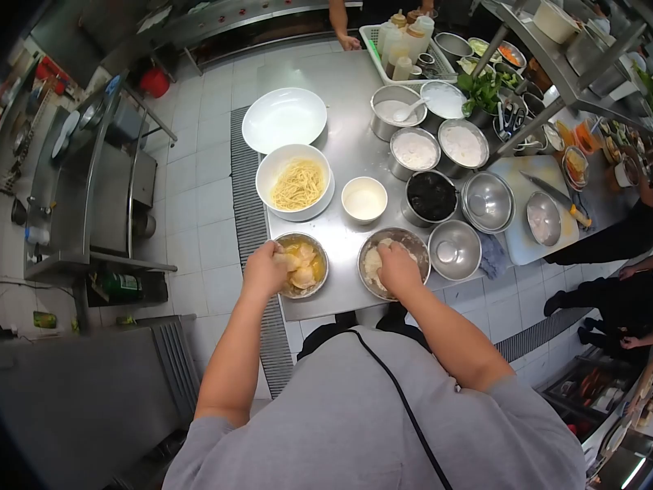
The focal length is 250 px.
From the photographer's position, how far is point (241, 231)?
1.55 meters

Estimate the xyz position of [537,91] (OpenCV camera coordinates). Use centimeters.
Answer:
(89.7, -66.7, 63.2)

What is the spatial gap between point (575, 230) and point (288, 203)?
1019 mm

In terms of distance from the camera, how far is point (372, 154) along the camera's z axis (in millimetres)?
700

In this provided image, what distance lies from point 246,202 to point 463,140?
51.98 inches

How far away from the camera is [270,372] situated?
139.7 cm

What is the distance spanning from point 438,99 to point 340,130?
33.3cm

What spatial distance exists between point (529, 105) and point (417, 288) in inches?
32.04

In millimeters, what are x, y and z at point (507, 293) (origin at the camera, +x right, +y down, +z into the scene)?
(1245, 344, 1386)

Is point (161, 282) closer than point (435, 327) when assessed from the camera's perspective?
No

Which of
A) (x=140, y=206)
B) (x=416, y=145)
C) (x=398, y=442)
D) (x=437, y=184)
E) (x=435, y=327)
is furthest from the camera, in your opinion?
(x=140, y=206)

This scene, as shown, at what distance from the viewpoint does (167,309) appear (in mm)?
1456

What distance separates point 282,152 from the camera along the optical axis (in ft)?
2.11

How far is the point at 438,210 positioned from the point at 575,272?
210.2cm

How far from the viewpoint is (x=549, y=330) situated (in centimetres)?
135.2

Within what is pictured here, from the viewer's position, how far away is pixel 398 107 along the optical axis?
0.65 m

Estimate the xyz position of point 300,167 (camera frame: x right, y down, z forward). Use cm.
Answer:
(-7.1, -20.1, 63.5)

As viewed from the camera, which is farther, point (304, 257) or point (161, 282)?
point (161, 282)

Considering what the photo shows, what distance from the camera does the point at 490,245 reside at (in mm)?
600

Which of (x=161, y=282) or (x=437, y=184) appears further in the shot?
(x=161, y=282)

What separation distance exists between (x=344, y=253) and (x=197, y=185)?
4.799 ft

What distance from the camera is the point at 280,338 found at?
4.725ft

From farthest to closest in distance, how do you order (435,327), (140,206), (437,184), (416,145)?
(140,206) > (416,145) > (437,184) > (435,327)
